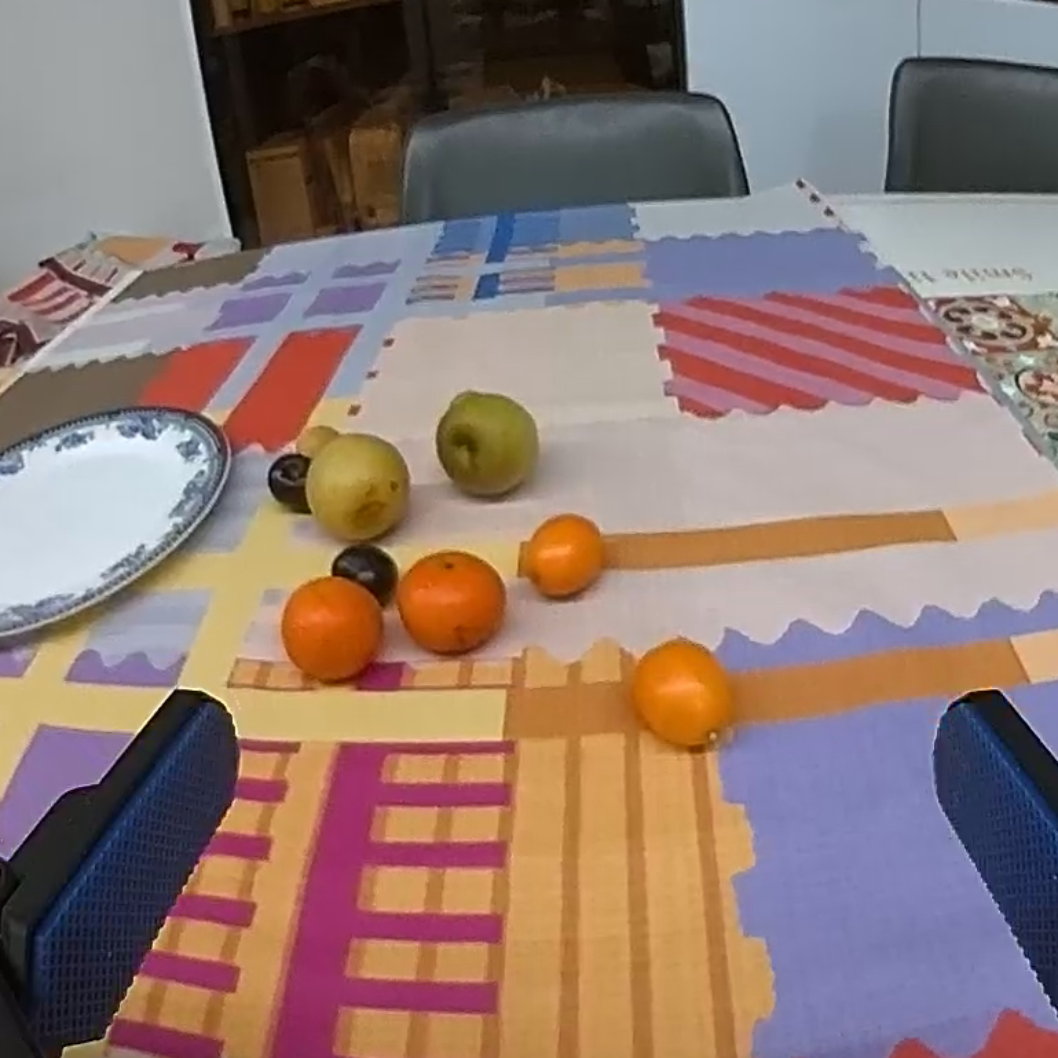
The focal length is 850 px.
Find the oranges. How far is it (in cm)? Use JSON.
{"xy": [680, 687], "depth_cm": 26.6}
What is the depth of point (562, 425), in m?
0.464
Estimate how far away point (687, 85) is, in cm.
125.1
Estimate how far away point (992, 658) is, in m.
0.289
